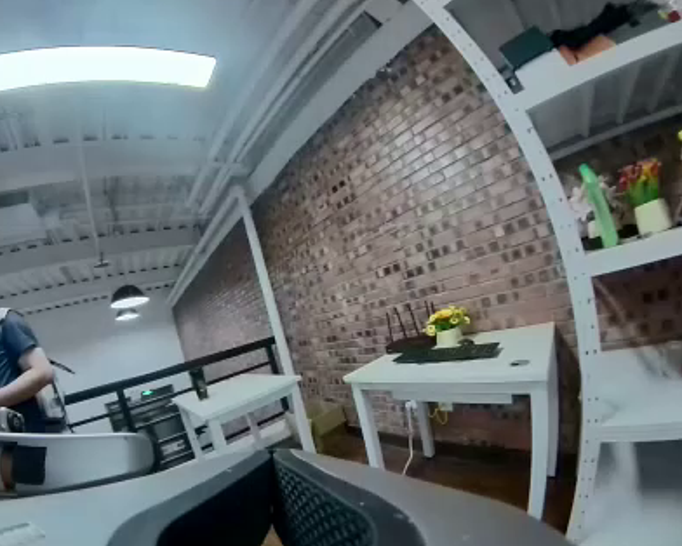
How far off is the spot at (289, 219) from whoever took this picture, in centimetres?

around 229 cm

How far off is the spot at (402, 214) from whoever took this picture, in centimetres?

around 158 cm

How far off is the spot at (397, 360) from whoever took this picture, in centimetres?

around 115 cm

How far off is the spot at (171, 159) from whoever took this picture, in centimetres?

around 202 cm

